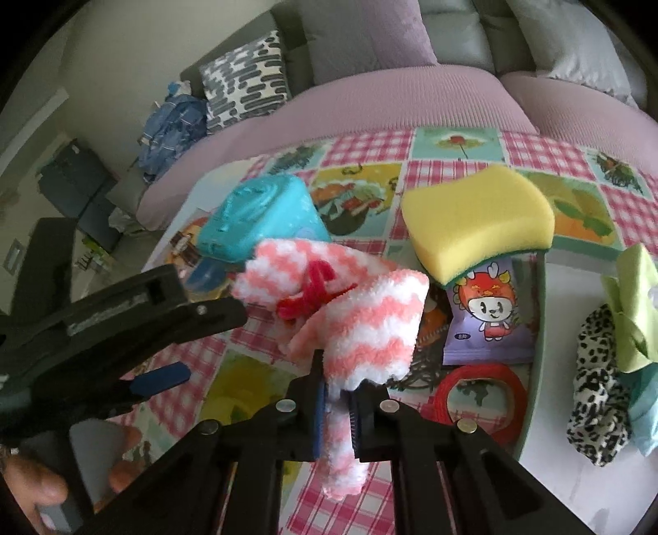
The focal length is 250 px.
**Question:** Let me know whether the yellow sponge is farther from the camera than 20 cm. Write 1 for yes and 0 for no. It may not be in the frame, in which case answer "unknown".
**Answer:** 0

**Question:** Can you see the purple snack packet? Write 1 for yes and 0 for no.
**Answer:** 1

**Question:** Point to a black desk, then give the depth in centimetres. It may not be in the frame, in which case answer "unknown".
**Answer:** unknown

**Question:** Locate the pink-and-white fuzzy cloth with one point. It may not be in the frame, in which case answer "unknown".
**Answer:** (362,321)

